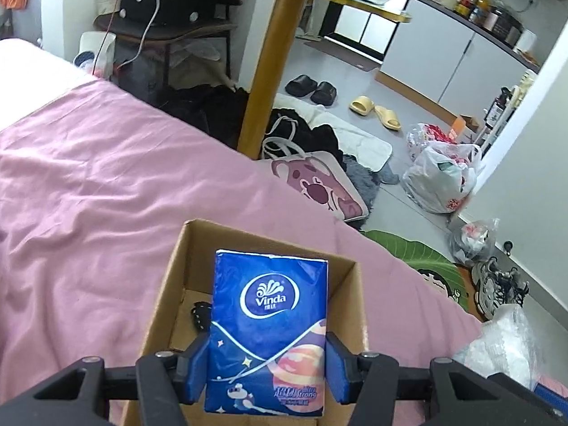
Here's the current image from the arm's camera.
The side of the image the blue tissue pack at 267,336 must move toward to reach the pink bed cover at 92,185 is the left.
To place the pink bed cover at 92,185 at the cardboard box at 347,321, the robot would have to move it horizontally to the right in the image.
Along the image's vertical axis, the pink bed cover at 92,185 is displaced from the cardboard box at 347,321 in this direction: up.
the on-screen vertical direction for getting the pink bed cover at 92,185 to the blue tissue pack is down
toward the blue tissue pack, the camera-relative depth direction for the cardboard box at 347,321: closer
The depth of the pink bed cover at 92,185 relative to the blue tissue pack, from the camera's perspective: farther.
